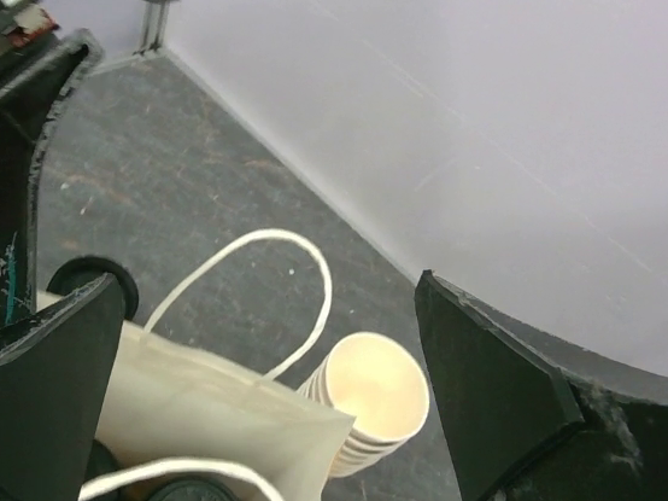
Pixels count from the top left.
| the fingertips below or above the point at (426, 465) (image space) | above |
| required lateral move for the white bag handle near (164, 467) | left |
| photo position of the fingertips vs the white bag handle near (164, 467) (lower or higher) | higher |
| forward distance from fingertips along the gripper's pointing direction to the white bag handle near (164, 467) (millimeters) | 18 |
